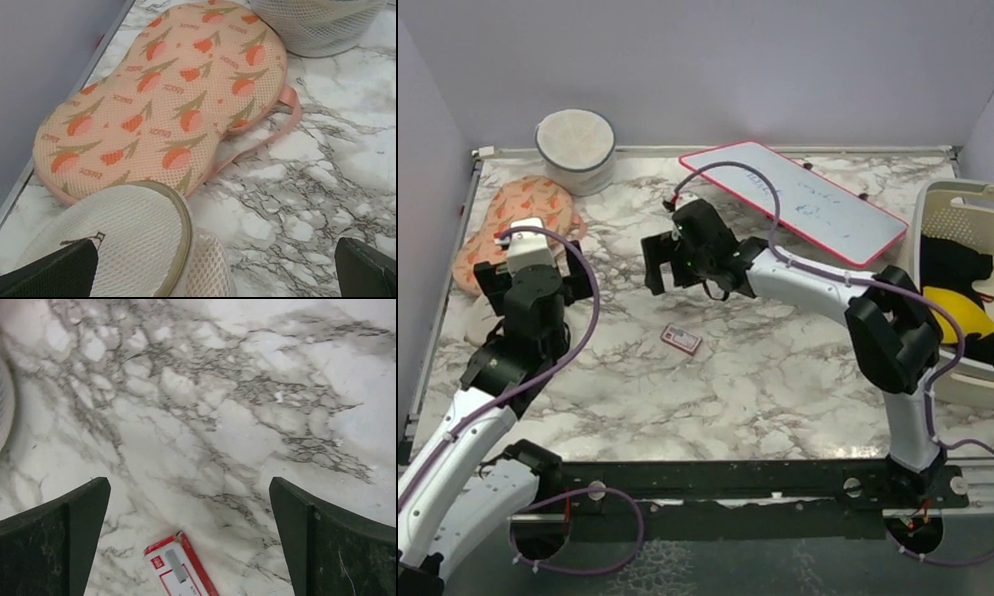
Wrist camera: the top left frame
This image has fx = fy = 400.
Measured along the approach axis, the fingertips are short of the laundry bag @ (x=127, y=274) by 4.6 centimetres.
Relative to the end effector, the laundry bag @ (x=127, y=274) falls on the left.
